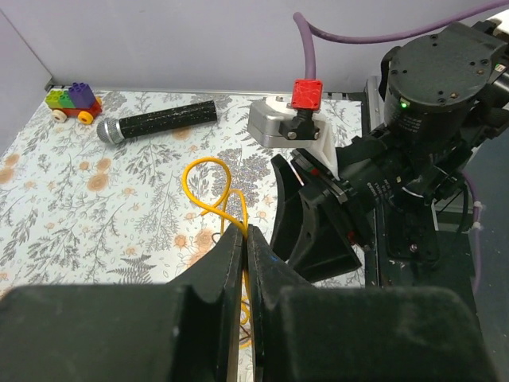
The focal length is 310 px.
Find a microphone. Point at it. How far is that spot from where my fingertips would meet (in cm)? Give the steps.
Where the fingertips would meet: pixel (245, 231), depth ≈ 14.9 cm
Microphone: pixel (112, 130), depth ≈ 58.1 cm
Forward = object depth − fingertip depth = 58.1 − 14.9 = 43.2 cm
Right of the fingertips ≈ -25.3 cm
Down from the fingertips ≈ -13.6 cm
Total distance = √(forward² + right² + down²) = √(43.2² + (-25.3)² + (-13.6)²) = 51.9 cm
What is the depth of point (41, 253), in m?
0.504
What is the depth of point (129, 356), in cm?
2.9
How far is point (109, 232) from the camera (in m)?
0.513
